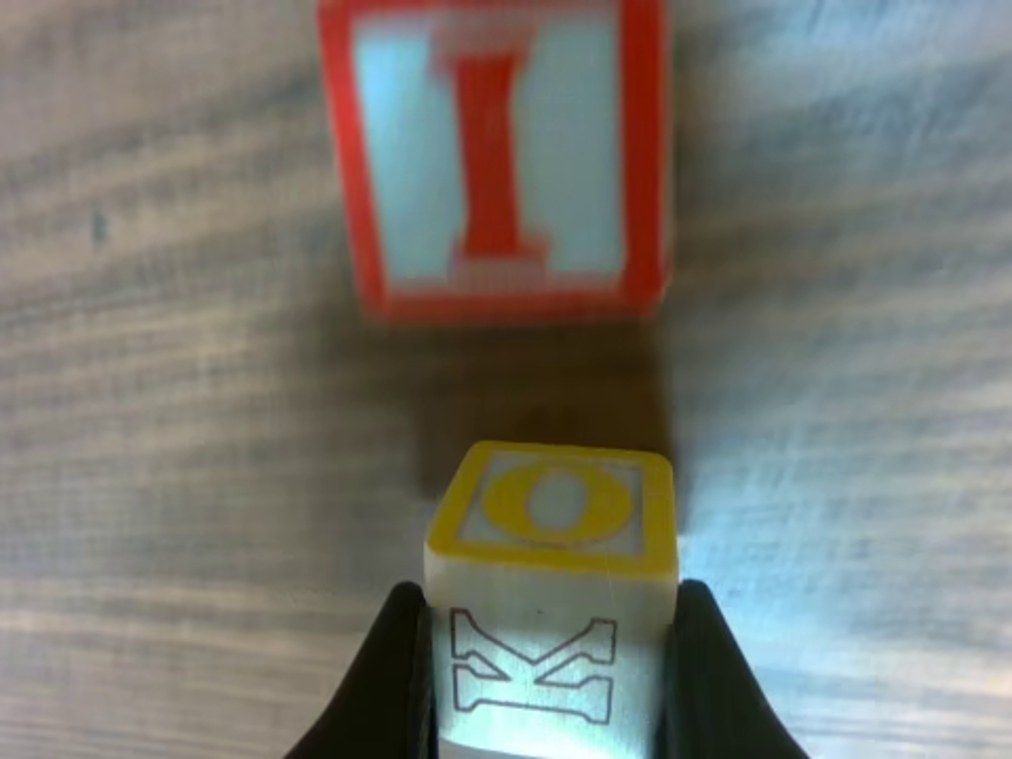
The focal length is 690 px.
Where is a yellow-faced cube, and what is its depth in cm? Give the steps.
Location: (549, 545)
Edge pixels: (428, 598), (674, 603)
Size in pixels = √((674 − 428)² + (603 − 598)²) = 246 px
Real size ≈ 2.7 cm
Distance from the camera = focal length × real size / size in pixels = 690 × 2.7 / 246 = 7.6 cm
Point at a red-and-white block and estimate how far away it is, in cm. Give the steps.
Location: (498, 95)
Edge pixels: (340, 161), (667, 161)
Size in pixels = 667 − 340 = 327 px
Real size ≈ 2.9 cm
Distance from the camera = focal length × real size / size in pixels = 690 × 2.9 / 327 = 6.1 cm
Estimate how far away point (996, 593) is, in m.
0.104
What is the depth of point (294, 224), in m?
0.096
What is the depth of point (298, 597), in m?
0.124
